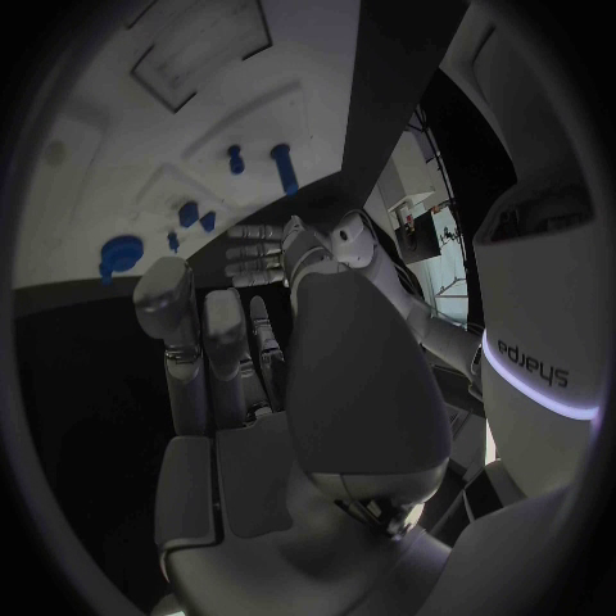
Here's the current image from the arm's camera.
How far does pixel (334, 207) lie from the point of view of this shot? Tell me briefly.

Estimated at 39.4 cm.

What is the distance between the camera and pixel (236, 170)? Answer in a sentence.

I'd estimate 12.7 cm.

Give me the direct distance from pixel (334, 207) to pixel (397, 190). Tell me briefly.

Around 124.3 cm, point to point.

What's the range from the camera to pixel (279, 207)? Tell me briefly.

About 28.4 cm from the camera.

